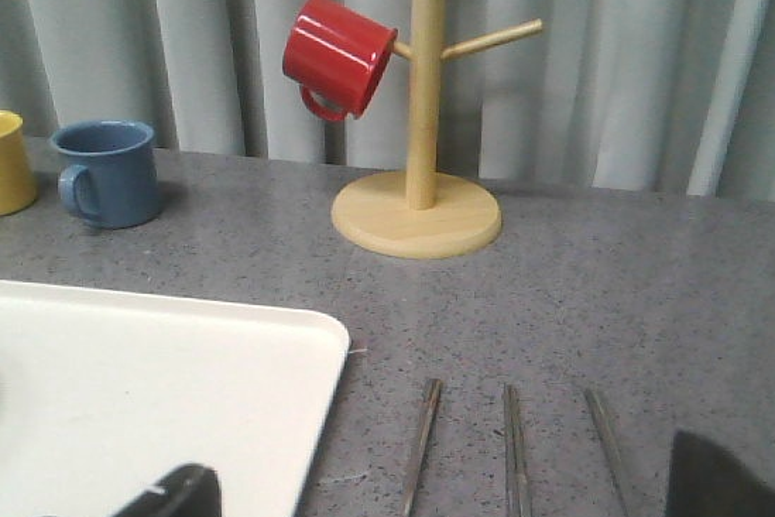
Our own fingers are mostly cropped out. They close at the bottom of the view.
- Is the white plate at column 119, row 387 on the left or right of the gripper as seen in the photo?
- Left.
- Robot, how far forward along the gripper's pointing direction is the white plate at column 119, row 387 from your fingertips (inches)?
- Roughly 10.7 inches.
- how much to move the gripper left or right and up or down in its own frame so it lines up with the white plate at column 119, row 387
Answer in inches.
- Left by 7.5 inches / down by 4.4 inches.
